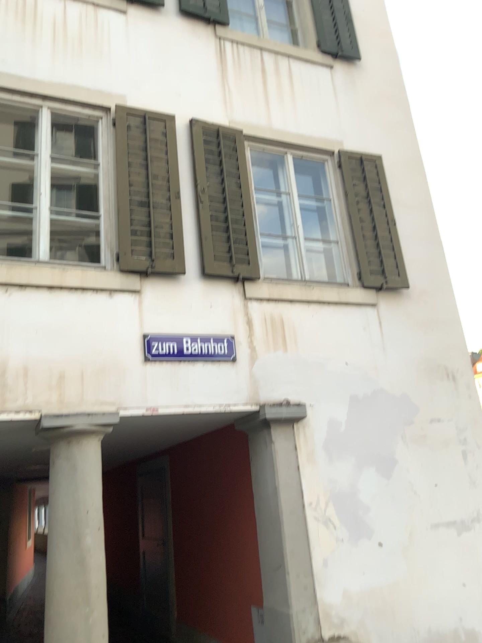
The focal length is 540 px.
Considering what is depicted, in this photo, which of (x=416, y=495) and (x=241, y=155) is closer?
(x=416, y=495)

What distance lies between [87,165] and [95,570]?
10.2ft

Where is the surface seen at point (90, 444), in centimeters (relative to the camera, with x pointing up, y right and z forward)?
(-86, -104, 368)

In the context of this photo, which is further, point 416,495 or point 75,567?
point 416,495

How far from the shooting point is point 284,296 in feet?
15.5

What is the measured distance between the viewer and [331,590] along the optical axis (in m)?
4.02

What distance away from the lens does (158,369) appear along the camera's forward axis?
4.02 metres

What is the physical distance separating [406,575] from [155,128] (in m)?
4.28

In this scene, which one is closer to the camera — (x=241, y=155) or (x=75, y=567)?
(x=75, y=567)

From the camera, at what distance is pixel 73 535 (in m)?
3.44

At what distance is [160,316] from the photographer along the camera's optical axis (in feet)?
13.6

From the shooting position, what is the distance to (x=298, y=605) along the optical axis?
12.6 ft

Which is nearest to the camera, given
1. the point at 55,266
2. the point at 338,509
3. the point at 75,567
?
the point at 75,567

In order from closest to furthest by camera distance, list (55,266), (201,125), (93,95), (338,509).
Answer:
(55,266), (338,509), (93,95), (201,125)

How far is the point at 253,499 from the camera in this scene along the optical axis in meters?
4.53

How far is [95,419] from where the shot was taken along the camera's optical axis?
369 centimetres

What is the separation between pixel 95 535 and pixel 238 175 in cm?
319

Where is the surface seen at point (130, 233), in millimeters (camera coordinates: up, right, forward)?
(680, -880, 4238)

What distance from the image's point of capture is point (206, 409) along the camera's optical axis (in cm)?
410

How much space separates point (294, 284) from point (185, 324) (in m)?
1.15

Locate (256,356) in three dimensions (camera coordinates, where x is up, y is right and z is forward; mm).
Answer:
(-303, 116, 4402)

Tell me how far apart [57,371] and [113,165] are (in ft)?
5.86

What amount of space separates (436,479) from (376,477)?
65cm
